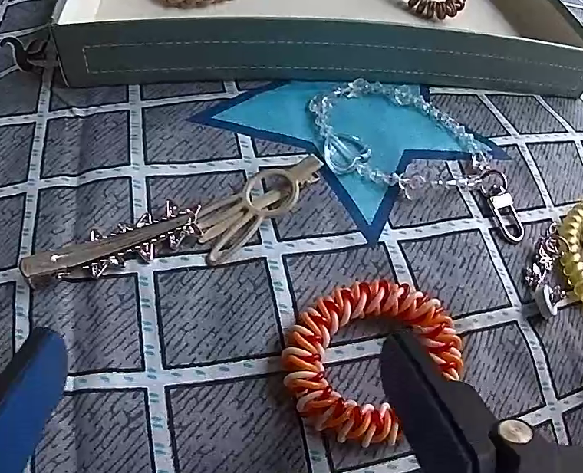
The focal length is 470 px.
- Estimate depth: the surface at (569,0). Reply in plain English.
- About 333 mm from the camera.
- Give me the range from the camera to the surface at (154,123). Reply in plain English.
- About 184 mm.
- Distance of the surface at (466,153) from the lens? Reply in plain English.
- Estimated at 198 mm.
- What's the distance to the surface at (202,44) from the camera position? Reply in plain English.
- Around 183 mm.
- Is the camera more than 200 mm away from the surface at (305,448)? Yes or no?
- no
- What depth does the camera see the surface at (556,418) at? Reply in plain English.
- About 139 mm.
